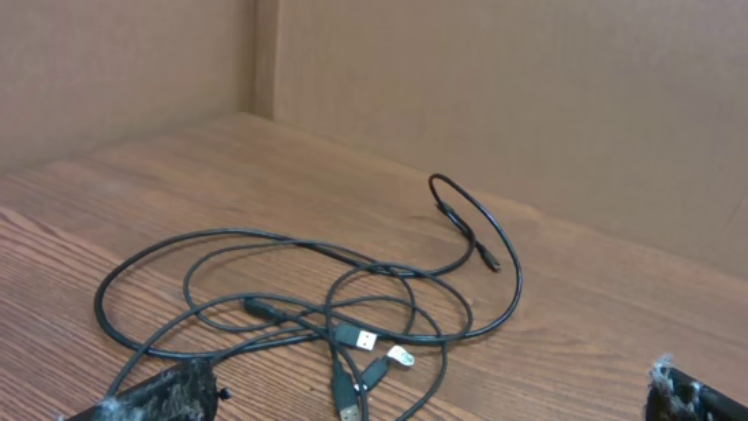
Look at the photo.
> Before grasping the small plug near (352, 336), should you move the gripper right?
No.
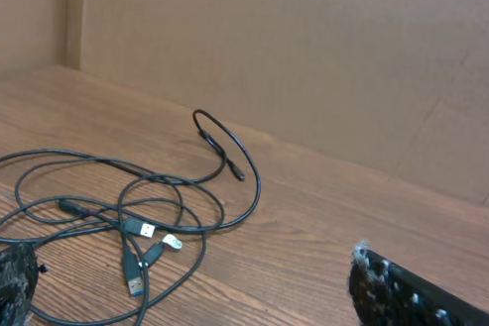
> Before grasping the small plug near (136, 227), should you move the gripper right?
No.
